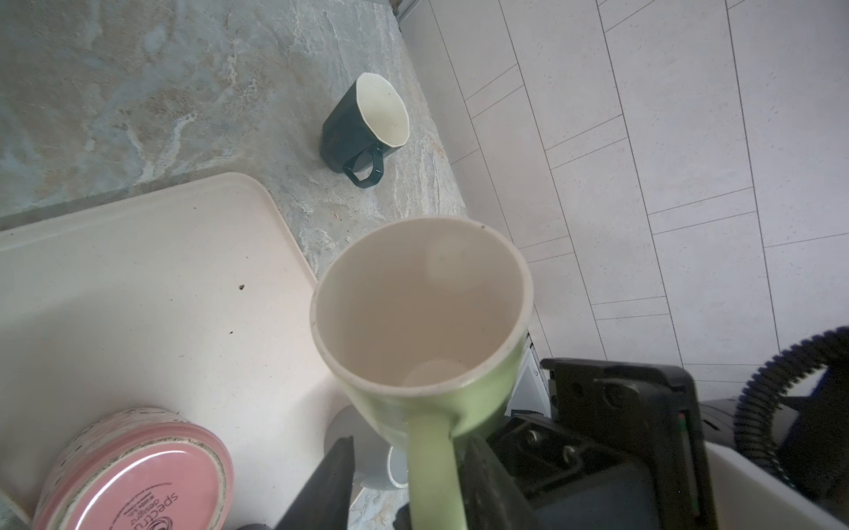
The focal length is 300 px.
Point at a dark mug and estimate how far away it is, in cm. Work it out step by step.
Pixel: (367, 126)
Edge pixels: (335, 108), (395, 149)
Size in the image = √((395 − 335)² + (149 − 108)²) = 73 px
True size ≈ 8.5 cm
Depth = focal length × true size ÷ size in the image = 300 × 8.5 ÷ 73 = 34.9 cm
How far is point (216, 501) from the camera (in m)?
0.19
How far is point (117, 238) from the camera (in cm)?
25.6
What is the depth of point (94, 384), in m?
0.23
